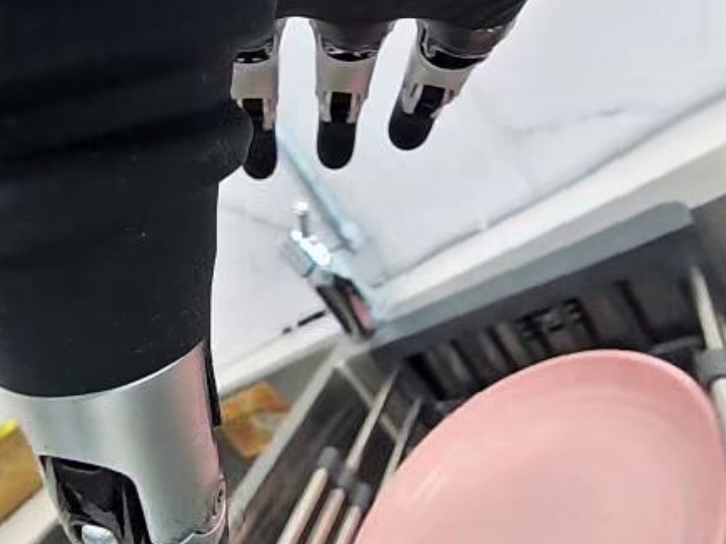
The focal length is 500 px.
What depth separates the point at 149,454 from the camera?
6.6 cm

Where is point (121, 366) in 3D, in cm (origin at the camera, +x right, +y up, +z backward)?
(-3.0, -1.2, -5.9)

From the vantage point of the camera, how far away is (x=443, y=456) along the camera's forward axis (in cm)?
33.2

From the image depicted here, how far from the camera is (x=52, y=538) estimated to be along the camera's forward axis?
2.059 ft

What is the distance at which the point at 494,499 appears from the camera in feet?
0.976

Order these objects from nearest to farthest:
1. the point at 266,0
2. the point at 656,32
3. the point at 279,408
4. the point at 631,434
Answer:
1. the point at 266,0
2. the point at 631,434
3. the point at 656,32
4. the point at 279,408

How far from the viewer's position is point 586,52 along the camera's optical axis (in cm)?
40.4

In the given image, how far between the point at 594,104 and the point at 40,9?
17.34 inches

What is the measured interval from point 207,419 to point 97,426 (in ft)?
0.056

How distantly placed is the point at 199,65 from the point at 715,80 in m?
0.437

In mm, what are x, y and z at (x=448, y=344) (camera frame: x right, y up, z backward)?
(62, -54, -391)

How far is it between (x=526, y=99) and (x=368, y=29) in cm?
35.4

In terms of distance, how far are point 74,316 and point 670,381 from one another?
0.256 m

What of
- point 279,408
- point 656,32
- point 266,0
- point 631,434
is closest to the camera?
point 266,0

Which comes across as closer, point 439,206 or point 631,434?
point 631,434

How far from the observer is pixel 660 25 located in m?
0.383

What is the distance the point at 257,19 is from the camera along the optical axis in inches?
2.22

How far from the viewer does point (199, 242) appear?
6.1 cm

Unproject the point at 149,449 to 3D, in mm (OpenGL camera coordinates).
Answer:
(-29, -24, -66)

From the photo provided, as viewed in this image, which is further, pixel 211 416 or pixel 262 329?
pixel 262 329

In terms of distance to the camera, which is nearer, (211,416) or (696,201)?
(211,416)

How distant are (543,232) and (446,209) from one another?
0.111 metres

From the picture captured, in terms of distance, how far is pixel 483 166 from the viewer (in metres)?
0.468
